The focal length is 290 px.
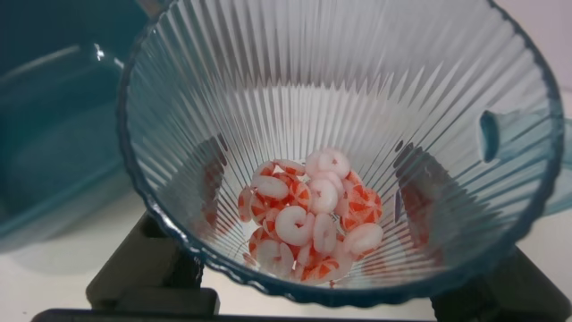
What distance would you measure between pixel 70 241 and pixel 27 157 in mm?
81

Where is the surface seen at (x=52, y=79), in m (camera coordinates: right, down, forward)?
(-0.209, -0.077, 0.259)

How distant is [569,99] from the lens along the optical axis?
27.7 cm

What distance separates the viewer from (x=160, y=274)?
6.8 cm

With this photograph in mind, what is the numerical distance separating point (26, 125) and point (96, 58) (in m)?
0.083

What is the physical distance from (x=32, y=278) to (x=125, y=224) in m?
0.065

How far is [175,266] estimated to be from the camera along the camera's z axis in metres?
0.071

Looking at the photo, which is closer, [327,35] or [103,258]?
[327,35]

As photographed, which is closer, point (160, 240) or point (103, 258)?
point (160, 240)

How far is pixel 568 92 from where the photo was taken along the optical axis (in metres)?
0.280

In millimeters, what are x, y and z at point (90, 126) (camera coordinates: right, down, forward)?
(-162, -32, 242)

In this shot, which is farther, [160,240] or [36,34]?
[36,34]

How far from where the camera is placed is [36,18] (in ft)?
0.786

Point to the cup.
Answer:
(340,89)

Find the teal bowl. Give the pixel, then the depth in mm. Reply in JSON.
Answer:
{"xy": [54, 153], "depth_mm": 230}

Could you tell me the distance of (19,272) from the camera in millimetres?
194

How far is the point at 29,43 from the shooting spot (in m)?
0.246

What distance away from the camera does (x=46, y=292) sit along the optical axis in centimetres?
19.0

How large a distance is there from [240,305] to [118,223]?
107 mm
